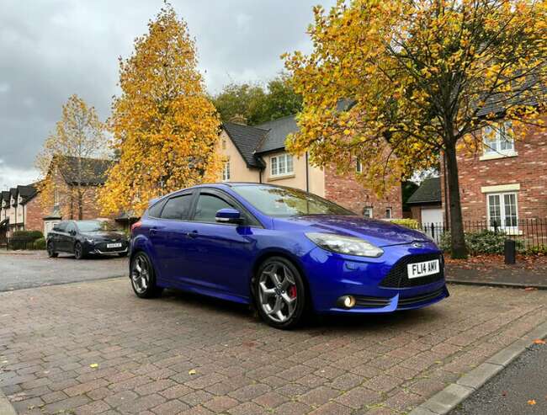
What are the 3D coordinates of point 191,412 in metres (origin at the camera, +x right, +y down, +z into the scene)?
(-0.52, 1.29, 2.71)

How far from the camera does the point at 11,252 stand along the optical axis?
26656 millimetres

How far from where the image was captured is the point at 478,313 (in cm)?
508

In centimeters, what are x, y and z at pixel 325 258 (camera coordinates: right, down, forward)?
(51, 50, 419)

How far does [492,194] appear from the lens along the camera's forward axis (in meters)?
17.0

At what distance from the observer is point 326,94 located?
10.5 metres

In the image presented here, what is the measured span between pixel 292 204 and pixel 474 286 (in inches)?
152

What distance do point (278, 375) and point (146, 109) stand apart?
591 inches

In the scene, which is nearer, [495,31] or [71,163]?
[495,31]

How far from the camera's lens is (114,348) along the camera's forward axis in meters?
4.12

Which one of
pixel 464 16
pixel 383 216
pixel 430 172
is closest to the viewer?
pixel 464 16

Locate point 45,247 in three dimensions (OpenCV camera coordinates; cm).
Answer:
(-1546, 273, 2906)

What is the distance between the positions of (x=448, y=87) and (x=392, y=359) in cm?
892

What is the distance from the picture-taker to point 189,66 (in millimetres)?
17562

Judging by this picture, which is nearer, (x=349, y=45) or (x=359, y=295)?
(x=359, y=295)

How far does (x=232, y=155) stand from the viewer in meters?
27.2

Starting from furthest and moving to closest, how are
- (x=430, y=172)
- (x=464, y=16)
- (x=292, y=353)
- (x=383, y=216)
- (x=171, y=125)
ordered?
(x=430, y=172) > (x=383, y=216) > (x=171, y=125) > (x=464, y=16) > (x=292, y=353)

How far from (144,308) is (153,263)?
701mm

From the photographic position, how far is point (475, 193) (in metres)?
17.3

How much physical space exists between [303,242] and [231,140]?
23.6 meters

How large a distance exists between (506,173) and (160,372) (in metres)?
16.6

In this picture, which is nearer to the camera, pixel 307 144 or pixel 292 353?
pixel 292 353

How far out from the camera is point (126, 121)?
54.2ft
